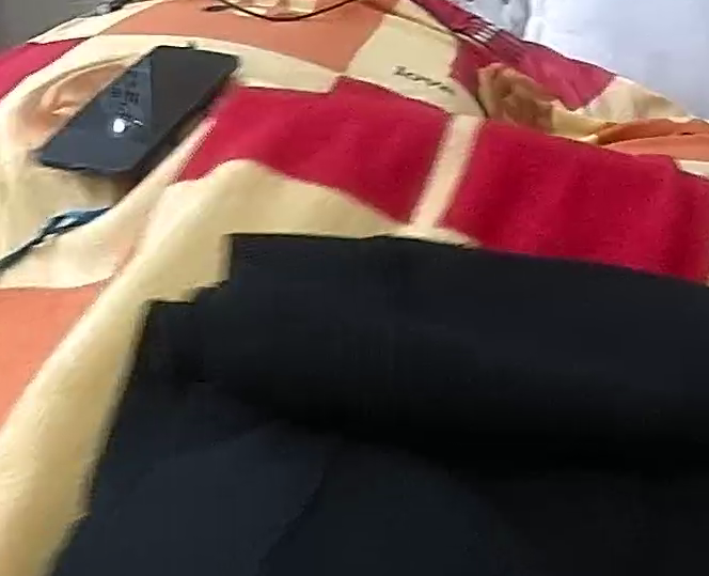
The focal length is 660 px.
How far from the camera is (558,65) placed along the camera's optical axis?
65.8cm

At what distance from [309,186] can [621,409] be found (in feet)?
0.496

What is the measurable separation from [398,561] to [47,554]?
10.1cm

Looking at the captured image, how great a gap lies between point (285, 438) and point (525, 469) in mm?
66

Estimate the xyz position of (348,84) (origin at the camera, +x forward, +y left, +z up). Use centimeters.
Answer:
(52.1, 0.7, 16.7)

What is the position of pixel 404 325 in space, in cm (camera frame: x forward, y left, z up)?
(17.7, -1.3, -1.0)

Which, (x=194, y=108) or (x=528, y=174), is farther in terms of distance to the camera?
(x=194, y=108)

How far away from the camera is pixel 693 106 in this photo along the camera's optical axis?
2.098 ft

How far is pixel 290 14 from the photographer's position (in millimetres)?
655

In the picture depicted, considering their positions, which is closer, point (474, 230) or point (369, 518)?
point (369, 518)

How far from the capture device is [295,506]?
0.149m

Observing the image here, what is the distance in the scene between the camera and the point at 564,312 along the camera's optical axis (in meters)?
0.184

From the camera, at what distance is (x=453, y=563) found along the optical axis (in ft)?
0.448

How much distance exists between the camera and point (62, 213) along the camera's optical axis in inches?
15.53

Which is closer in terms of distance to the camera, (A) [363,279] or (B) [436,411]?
(B) [436,411]

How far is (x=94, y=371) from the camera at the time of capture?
0.200m

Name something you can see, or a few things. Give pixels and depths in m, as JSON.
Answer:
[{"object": "black pants", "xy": [551, 513], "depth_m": 0.160}, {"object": "black phone", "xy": [140, 105], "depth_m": 0.419}]

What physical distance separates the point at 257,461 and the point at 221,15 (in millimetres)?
587
